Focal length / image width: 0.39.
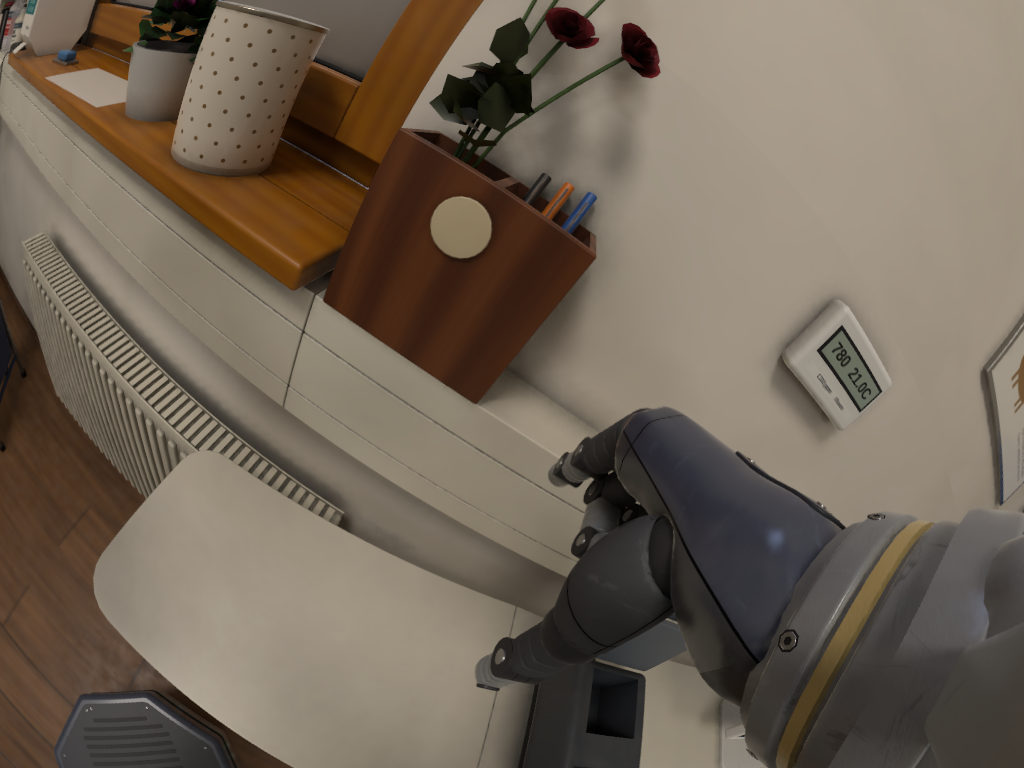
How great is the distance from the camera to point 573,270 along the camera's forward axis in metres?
0.27

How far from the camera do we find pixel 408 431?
0.39 metres

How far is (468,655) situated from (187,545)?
0.40 meters

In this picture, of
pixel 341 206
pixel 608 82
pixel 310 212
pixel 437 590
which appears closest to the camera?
pixel 608 82

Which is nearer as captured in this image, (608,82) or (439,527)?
(608,82)

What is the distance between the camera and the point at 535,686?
45.7 centimetres

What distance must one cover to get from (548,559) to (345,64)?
2.357ft

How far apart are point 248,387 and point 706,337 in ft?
2.08

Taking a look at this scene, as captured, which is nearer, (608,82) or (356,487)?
(608,82)

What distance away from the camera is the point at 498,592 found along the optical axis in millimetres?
702

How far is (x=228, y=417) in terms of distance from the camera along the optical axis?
1.931 feet

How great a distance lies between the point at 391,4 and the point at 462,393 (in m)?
0.51

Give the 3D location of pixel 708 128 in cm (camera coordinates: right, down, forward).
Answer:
(16.3, -21.2, 25.2)

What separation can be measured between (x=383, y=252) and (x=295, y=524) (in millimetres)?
384

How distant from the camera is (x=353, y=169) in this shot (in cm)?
44.3

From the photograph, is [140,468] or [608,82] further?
[140,468]

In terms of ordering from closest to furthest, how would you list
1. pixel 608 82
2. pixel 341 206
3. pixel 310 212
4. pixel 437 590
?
pixel 608 82, pixel 310 212, pixel 341 206, pixel 437 590

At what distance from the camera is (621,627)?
3.42 inches

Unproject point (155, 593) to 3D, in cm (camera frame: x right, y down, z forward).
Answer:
(-40.7, 23.9, 27.3)

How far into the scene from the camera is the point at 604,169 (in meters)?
0.29

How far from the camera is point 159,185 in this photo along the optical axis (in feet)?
0.84

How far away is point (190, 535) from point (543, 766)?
51.8 centimetres

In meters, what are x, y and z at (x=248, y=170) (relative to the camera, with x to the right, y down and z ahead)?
(-0.285, -0.231, 0.317)
